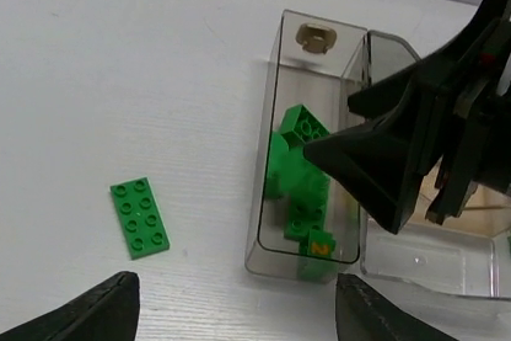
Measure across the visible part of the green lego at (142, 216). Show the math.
Actual span: about 3.2 cm
Edges: (120, 224), (159, 211)
Apparent span = sqrt((159 - 120)^2 + (224 - 211)^2) = 41 px
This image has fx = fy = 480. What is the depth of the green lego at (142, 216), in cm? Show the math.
Depth = focal length * actual span / apparent span = 480 * 3.2 / 41 = 37.5 cm
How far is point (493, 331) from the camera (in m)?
0.421
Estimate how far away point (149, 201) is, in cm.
39.7
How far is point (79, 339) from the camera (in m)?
0.100
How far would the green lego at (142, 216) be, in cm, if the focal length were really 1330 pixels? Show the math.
Depth = focal length * actual span / apparent span = 1330 * 3.2 / 41 = 103.8 cm
